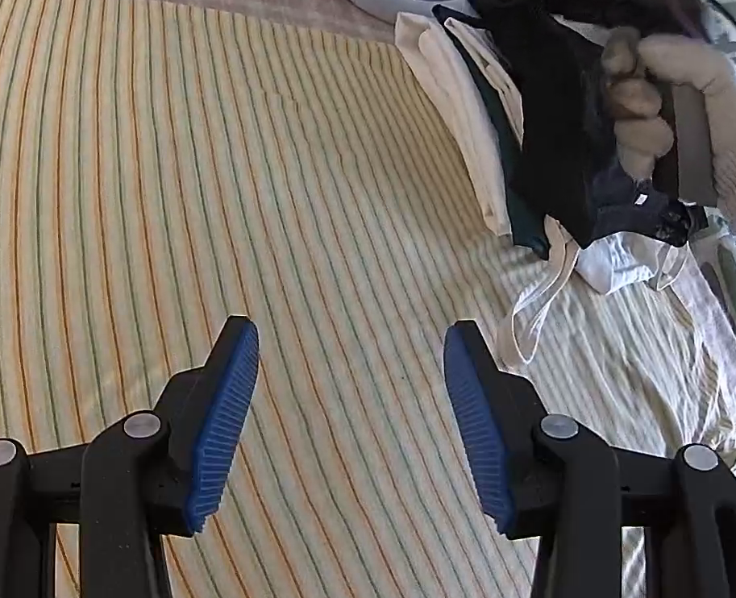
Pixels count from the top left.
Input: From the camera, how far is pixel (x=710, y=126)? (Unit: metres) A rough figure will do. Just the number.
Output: 0.22
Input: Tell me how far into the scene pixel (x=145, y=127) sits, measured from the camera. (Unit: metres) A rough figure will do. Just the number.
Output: 0.21
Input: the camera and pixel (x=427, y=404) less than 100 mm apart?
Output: no
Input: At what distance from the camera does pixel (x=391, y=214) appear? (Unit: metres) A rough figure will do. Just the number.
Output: 0.26
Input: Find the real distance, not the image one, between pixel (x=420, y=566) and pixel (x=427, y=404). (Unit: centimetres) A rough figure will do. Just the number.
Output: 7
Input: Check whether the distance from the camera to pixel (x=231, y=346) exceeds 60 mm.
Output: yes
